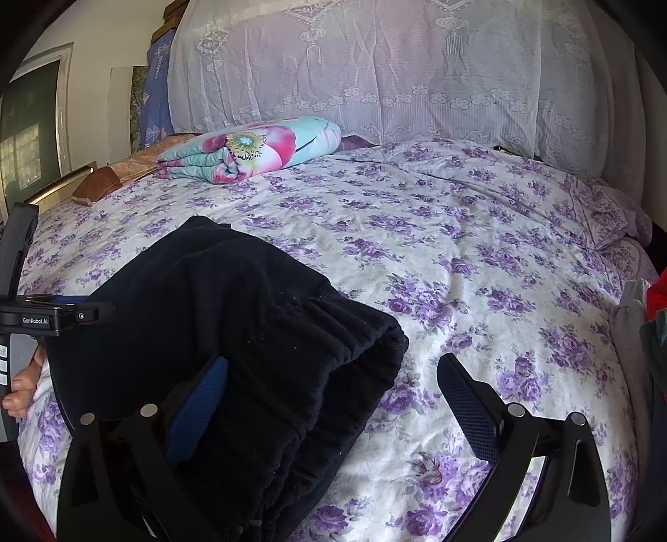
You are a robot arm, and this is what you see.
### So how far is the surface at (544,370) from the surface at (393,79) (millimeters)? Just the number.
775

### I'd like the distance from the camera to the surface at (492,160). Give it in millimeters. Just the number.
486

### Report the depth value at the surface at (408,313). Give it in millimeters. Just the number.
197

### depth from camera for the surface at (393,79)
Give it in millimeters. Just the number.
556

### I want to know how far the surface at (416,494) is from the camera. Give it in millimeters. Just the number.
90

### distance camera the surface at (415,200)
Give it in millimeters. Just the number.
441

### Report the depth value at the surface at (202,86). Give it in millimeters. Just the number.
758

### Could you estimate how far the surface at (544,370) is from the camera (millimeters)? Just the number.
144

